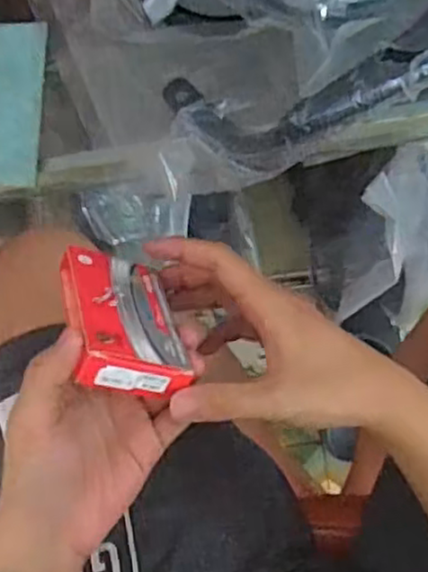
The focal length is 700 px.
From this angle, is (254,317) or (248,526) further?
(248,526)

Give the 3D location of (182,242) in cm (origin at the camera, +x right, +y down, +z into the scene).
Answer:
(-1.7, -2.4, 38.8)

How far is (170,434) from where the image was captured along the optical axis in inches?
15.43

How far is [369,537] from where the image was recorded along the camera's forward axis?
1.567 feet

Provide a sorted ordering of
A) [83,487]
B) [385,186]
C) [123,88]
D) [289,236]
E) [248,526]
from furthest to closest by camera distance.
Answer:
[289,236] > [385,186] > [123,88] > [248,526] > [83,487]

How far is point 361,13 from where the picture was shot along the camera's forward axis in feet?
1.729

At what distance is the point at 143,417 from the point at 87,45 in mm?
349

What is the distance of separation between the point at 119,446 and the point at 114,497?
1.08 inches

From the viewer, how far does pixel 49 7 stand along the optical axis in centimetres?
62.6

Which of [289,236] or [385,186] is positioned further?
[289,236]

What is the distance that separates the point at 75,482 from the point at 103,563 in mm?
95

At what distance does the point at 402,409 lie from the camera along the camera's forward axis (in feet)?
1.163

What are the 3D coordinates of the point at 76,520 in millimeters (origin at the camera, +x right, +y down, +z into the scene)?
(-72, 124, 369)

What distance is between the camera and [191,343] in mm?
370

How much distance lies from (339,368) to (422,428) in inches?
2.04

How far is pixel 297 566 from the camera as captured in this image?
0.450m

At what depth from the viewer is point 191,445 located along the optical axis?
0.504 metres

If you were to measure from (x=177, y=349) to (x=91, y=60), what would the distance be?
332 mm

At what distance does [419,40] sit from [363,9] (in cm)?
6.1

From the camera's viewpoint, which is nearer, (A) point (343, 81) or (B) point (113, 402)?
(B) point (113, 402)

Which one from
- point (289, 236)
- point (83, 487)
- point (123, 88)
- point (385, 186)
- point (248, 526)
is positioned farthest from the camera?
point (289, 236)

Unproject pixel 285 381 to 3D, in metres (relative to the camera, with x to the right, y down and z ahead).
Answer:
(0.037, 0.049, 0.355)

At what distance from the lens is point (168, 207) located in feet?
2.970
